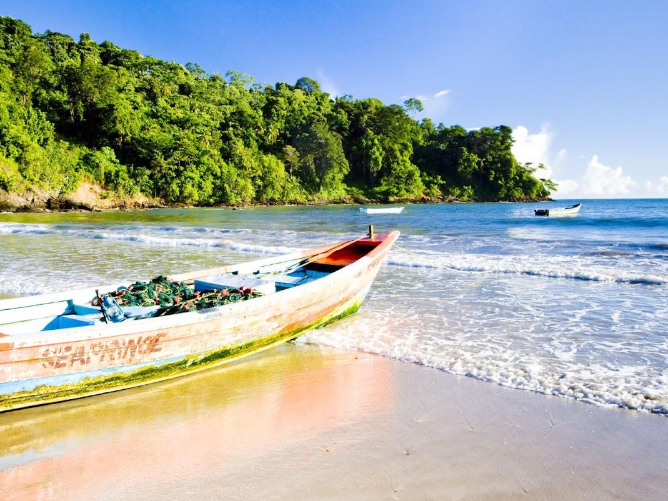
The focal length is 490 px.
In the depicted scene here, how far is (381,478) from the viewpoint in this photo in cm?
292

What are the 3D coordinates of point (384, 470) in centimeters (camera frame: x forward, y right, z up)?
(302, 30, -133)

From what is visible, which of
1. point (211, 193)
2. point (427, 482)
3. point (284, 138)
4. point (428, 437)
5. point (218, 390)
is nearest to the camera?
point (427, 482)

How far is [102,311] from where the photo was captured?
4290 millimetres

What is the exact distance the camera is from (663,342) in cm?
610

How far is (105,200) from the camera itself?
44.1 meters

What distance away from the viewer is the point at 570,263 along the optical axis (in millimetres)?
12627

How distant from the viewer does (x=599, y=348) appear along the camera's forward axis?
5806mm

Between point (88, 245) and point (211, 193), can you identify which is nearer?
point (88, 245)

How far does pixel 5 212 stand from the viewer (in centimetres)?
3570

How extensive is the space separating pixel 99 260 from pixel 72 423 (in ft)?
31.1

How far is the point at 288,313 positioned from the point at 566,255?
1157cm

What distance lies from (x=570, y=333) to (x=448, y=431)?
350 centimetres

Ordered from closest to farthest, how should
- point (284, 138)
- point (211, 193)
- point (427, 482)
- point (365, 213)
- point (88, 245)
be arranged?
point (427, 482) → point (88, 245) → point (365, 213) → point (211, 193) → point (284, 138)

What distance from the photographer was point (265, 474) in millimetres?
2904

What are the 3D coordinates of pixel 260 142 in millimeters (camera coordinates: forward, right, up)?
(64504, -9931, 14590)

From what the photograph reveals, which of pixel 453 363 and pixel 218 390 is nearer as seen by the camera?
pixel 218 390

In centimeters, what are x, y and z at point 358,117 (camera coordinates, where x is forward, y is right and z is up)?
(7734, 364, 2110)

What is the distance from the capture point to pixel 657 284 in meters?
10.0

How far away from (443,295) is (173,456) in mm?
6369

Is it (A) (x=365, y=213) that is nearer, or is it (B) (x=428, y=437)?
(B) (x=428, y=437)

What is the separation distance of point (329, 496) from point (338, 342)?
10.5 feet

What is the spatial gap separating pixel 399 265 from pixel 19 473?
10214 mm
